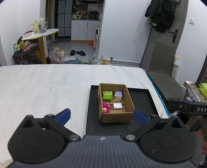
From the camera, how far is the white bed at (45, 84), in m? 0.602 m
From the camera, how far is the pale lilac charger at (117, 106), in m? 0.507 m
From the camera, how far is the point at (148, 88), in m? 0.687 m
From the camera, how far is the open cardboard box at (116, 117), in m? 0.401 m
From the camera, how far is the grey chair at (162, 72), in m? 0.972 m
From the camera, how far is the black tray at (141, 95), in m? 0.624 m
